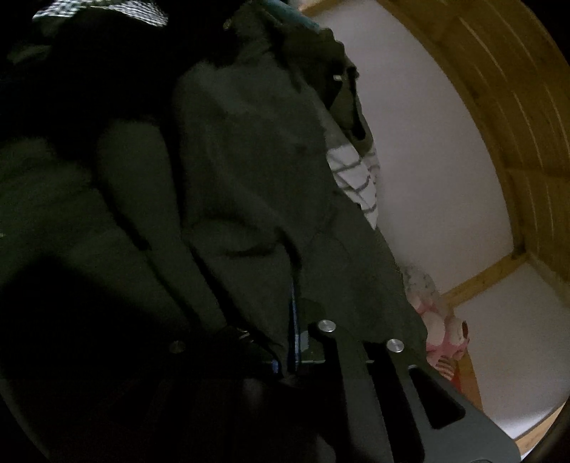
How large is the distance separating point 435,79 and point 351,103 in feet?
2.659

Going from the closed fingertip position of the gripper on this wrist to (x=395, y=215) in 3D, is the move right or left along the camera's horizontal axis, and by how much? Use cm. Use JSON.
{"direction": "right", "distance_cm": 58.5}

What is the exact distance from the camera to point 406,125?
2.880 feet

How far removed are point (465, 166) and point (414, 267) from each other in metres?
0.623

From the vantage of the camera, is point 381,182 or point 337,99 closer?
point 337,99

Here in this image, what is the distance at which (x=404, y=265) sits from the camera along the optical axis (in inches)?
41.87

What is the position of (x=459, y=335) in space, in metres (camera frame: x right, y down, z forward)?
(0.552, 0.328, 0.464)

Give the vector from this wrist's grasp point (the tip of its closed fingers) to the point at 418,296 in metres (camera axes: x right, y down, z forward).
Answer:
(0.423, 0.167, 0.447)

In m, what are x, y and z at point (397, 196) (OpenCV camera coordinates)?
(0.581, -0.181, 1.008)

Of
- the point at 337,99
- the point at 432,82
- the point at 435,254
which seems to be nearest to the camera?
the point at 337,99

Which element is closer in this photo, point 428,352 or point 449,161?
point 428,352

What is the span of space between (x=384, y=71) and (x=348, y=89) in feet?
2.264

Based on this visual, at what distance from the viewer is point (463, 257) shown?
37.66 inches

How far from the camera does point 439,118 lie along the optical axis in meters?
0.794

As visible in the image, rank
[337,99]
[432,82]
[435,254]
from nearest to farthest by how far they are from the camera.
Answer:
[337,99] → [432,82] → [435,254]

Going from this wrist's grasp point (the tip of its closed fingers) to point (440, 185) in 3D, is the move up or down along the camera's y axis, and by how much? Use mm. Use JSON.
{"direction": "up", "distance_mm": 276}

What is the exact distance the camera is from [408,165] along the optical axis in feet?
3.083

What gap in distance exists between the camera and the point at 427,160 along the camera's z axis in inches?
35.15

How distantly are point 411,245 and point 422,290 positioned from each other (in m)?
0.311

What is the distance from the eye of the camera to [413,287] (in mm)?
849

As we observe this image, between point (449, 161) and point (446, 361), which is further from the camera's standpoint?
point (449, 161)

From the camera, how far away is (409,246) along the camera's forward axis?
41.82 inches

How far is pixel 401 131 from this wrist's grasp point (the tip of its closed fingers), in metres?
1.103

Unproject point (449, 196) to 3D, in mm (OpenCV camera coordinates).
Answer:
(870, -186, 899)

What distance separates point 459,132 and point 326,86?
0.891m

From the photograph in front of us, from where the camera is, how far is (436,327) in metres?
0.518

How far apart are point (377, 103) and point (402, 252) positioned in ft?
2.641
